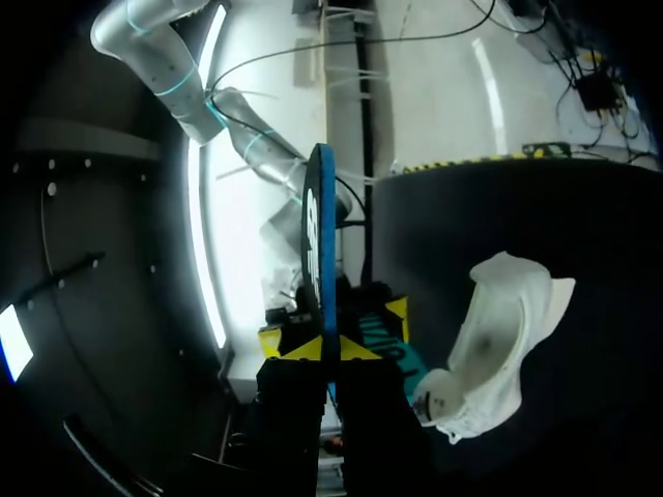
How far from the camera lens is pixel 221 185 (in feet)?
8.973

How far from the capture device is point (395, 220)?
1.955ft

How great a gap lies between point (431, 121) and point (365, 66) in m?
2.095

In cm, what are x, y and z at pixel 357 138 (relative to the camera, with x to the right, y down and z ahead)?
(36.0, -163.2, 276.9)

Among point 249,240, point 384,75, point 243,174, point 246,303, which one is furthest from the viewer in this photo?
point 246,303

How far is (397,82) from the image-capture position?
1764mm

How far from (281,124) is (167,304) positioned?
10.112 ft

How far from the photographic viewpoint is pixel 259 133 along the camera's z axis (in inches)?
15.00

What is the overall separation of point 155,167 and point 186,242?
122.3cm

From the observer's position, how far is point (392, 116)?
2073 millimetres

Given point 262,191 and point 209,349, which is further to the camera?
point 209,349

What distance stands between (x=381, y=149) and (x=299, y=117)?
4.011ft

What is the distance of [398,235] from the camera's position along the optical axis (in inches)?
22.68

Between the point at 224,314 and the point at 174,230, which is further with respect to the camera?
the point at 224,314

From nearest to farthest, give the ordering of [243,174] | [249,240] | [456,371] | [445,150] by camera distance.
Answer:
[456,371] → [445,150] → [243,174] → [249,240]

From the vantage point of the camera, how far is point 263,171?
39.6 centimetres

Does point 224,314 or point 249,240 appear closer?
point 249,240

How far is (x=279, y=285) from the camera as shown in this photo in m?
3.066

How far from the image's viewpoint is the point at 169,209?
2.498 m

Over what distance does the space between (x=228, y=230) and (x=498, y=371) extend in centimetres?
326.8

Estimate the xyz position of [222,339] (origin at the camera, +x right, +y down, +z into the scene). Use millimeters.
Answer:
(-1689, 1307, 2875)

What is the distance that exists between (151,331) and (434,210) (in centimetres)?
332.1

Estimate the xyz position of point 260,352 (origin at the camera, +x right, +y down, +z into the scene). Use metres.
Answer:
(-1.308, 1.797, 3.552)
